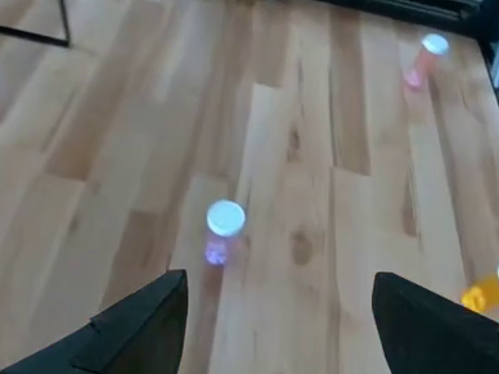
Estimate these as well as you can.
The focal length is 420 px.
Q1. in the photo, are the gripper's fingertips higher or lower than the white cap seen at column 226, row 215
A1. lower

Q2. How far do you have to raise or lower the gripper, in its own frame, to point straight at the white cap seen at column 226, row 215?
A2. down by 1.8 in

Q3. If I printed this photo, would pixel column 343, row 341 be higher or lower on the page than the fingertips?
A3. lower

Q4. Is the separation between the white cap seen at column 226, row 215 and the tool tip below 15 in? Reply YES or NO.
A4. YES

